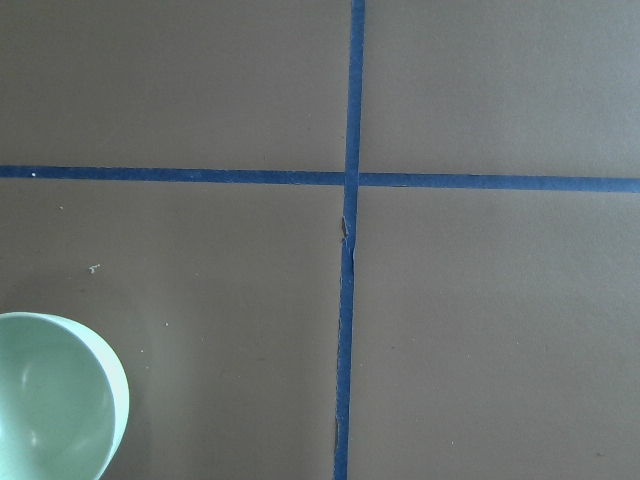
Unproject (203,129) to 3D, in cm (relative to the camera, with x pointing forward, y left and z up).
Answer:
(35.7, 9.1, 8.4)

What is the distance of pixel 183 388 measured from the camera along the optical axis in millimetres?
359

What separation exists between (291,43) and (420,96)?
10.5 cm

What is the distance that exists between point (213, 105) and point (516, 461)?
1.145 ft

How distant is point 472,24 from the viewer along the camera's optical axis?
340 millimetres

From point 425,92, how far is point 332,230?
0.123 metres

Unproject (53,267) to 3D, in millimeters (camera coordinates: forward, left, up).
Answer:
(368, 213, -23)

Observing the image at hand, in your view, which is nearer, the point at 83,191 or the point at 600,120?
the point at 600,120

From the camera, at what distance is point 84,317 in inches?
14.40

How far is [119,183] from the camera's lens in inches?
14.27

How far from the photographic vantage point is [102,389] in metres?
0.355

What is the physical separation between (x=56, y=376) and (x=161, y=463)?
10.6cm

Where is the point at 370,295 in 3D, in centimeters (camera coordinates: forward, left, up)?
(34.6, -3.7, -4.3)

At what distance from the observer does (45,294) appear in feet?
1.209

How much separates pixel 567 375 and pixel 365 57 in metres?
0.276

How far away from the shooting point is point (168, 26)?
1.178ft

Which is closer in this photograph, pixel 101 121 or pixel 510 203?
pixel 510 203

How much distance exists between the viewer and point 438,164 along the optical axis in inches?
13.46

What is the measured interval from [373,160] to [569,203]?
14.5 cm

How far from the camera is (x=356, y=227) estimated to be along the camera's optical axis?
13.66 inches
